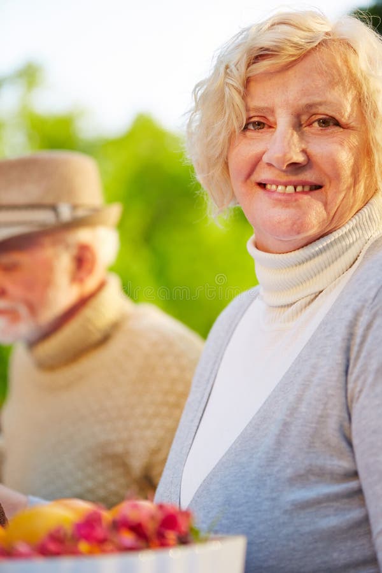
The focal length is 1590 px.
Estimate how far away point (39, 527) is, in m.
1.026
